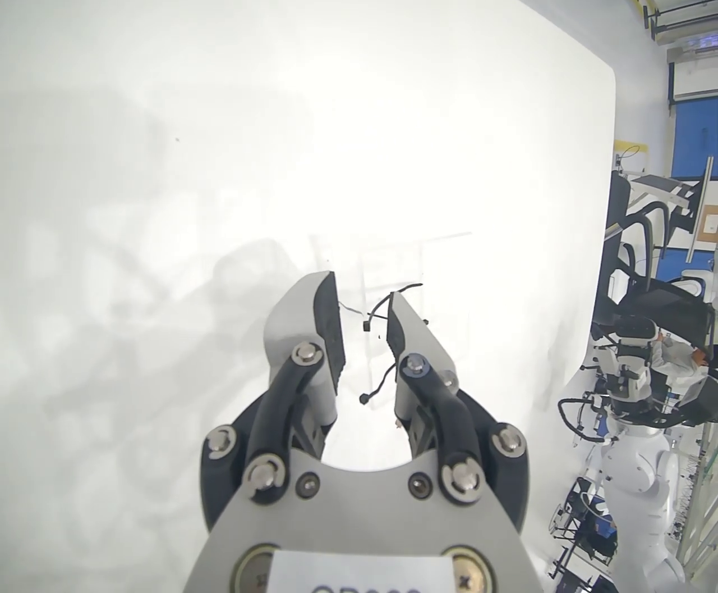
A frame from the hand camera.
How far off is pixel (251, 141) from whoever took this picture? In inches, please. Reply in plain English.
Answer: It's 5.0 inches away.
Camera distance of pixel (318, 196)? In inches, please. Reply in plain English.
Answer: That's 6.0 inches.
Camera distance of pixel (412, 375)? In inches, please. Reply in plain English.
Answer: That's 3.2 inches.
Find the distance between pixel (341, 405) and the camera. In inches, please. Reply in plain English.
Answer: It's about 7.7 inches away.
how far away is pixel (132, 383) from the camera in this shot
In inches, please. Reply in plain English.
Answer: Roughly 4.6 inches.
